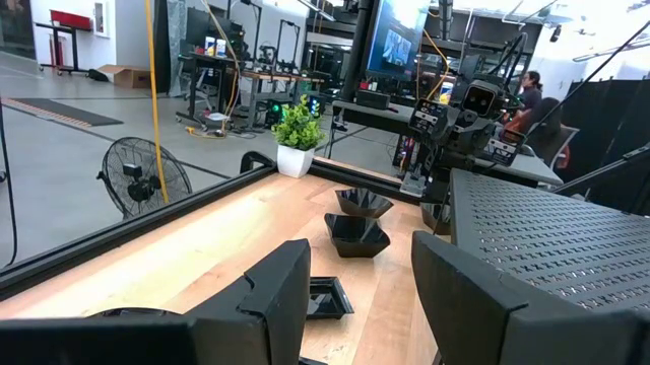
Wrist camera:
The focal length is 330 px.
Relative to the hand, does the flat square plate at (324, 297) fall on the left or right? left
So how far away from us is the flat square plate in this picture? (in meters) 0.376m
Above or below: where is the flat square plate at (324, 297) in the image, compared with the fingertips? below
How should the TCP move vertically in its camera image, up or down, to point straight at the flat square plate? down
